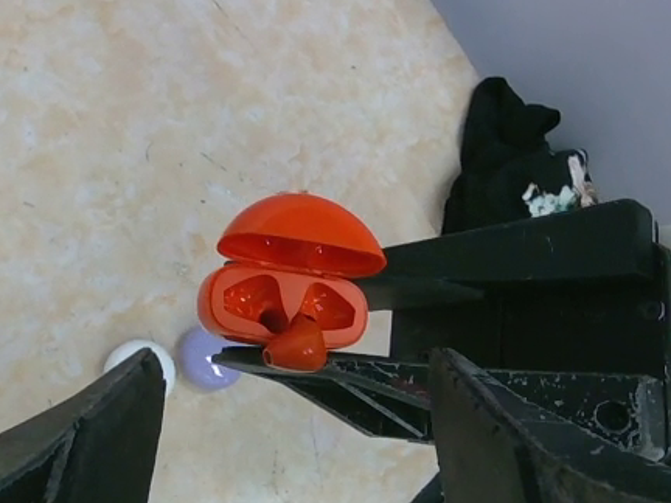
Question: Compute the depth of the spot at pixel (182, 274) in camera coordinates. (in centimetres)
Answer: Approx. 46.5 cm

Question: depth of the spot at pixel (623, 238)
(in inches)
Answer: Approx. 6.6 in

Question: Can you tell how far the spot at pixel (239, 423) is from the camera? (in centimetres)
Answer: Approx. 45.0 cm

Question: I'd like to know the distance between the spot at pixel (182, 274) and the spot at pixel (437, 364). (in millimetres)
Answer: Approx. 354 mm

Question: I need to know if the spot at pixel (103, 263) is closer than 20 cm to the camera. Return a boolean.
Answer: False

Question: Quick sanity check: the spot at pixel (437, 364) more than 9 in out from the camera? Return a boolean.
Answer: False

